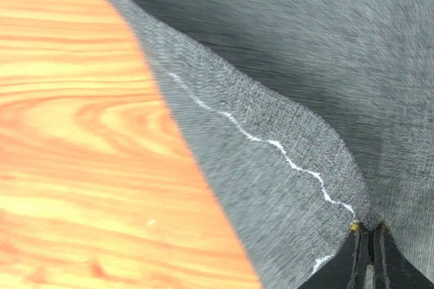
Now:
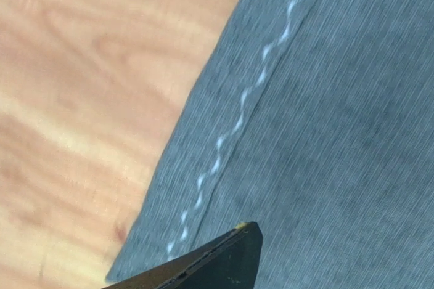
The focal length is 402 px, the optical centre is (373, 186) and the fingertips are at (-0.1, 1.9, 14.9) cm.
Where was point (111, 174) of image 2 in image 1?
[65, 223]
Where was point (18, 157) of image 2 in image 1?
[3, 233]
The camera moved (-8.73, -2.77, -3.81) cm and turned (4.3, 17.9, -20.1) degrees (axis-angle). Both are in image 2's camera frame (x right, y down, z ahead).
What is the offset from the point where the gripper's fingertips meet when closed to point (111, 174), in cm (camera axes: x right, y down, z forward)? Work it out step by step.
Same point in image 1: (65, 223)
Lens distortion: small
Corrected for the turn = (65, 223) rotated by (-4.3, -17.9, 20.1) degrees = (-203, 95)
Disparity in x = -203 − 111 = -314 px
Pixels from centre = -203 − 373 = -576 px
Depth = (focal length × move right − pixels from centre × move ahead) ÷ disparity = (402 × (-8.73) − (-576) × (-3.81)) ÷ (-314) = (-3509.46 − 2194.56) ÷ (-314) = -5704.02 ÷ (-314) = 18.2 cm
Right of the camera = (x − centre x) × depth ÷ focal length = (111 − 373) × 18.2 ÷ 402 = -11.9 cm
Down from the camera = (y − centre y) × depth ÷ focal length = (174 − 186) × 18.2 ÷ 402 = -0.5 cm
From the fingertips = (right, down, depth) − fingertips = (-11.9, -0.5, 18.2) − (-0.1, 1.9, 14.9) = (-11.8, -2.4, 3.3) cm
Between the fingers? no
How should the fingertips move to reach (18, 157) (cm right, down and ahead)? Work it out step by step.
Same point in image 1: (3, 233)
Lens distortion: small
Corrected for the turn = (3, 233) rotated by (-4.3, -17.9, 20.1) degrees = (-331, 70)
Disparity in x = -331 − 18 = -349 px
Pixels from centre = -331 − 373 = -704 px
Depth = (focal length × move right − pixels from centre × move ahead) ÷ disparity = (402 × (-8.73) − (-704) × (-3.81)) ÷ (-349) = (-3509.46 − 2682.24) ÷ (-349) = -6191.7 ÷ (-349) = 17.7 cm
Right of the camera ≈ -15.9 cm
Down from the camera ≈ -1.3 cm
From the fingertips = (right, down, depth) − fingertips = (-15.9, -1.3, 17.7) − (-0.1, 1.9, 14.9) = (-15.8, -3.2, 2.8) cm
Between the fingers? no
